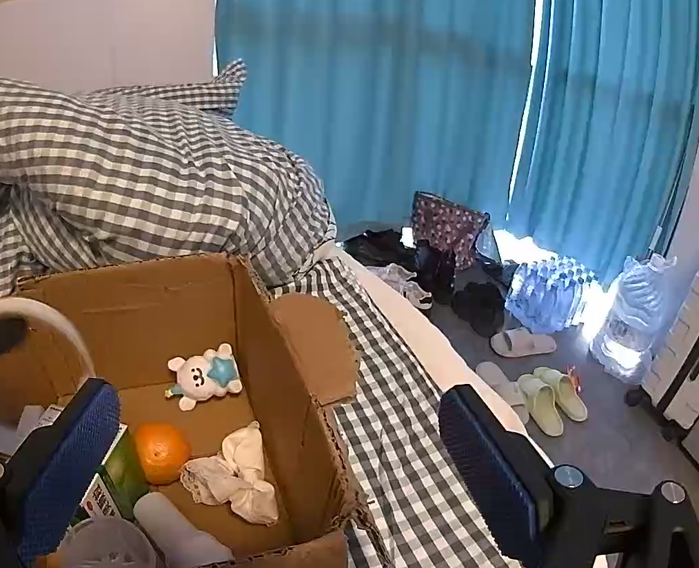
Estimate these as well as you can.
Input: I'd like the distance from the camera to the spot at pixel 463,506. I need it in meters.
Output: 0.33 meters
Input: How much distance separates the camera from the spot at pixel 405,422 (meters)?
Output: 0.41 meters
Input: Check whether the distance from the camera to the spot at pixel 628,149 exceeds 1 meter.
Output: yep
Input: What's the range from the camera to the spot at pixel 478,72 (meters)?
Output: 1.77 meters
